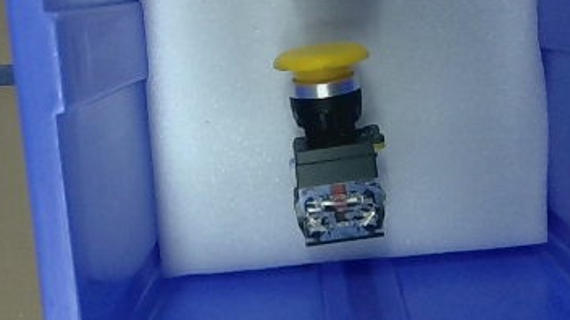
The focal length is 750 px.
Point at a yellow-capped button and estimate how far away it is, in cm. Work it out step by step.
Pixel: (323, 63)
Endpoints: (279, 70), (367, 55)
Size in pixels = sqrt((367 - 279)^2 + (70 - 55)^2) = 89 px
Actual size: about 3.5 cm
Depth = focal length * actual size / size in pixels = 750 * 3.5 / 89 = 29.5 cm
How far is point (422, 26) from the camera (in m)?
0.321
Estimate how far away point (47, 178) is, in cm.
22.3
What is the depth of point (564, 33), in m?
0.292
